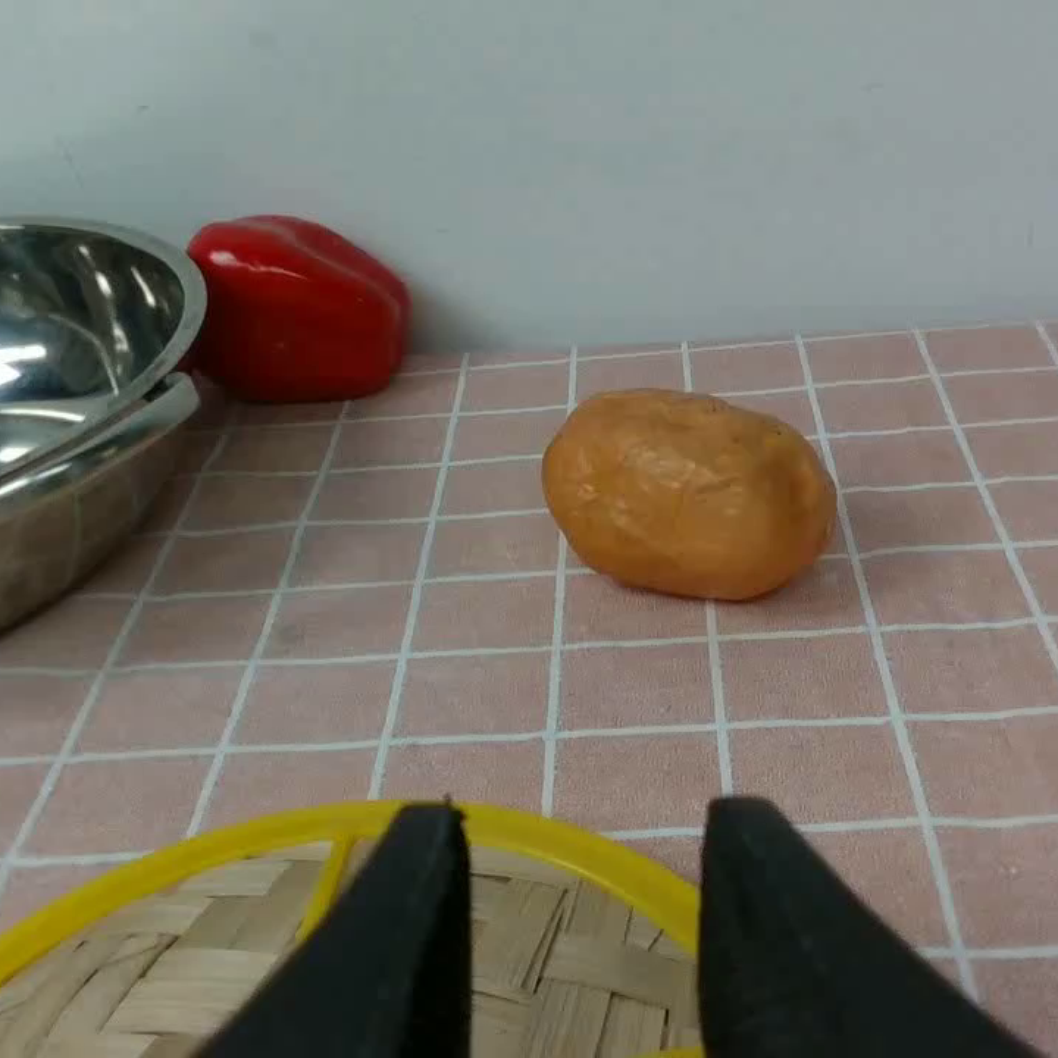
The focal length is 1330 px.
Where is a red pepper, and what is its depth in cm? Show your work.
Pixel: (307, 303)
Opposite edges: (298, 219), (298, 401)
Apparent size = 401 - 219 = 182 px
Real size ≈ 7.5 cm
Depth = focal length * real size / apparent size = 1330 * 7.5 / 182 = 54.8 cm
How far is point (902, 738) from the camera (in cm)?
35.4
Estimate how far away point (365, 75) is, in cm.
53.0
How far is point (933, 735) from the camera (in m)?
0.354
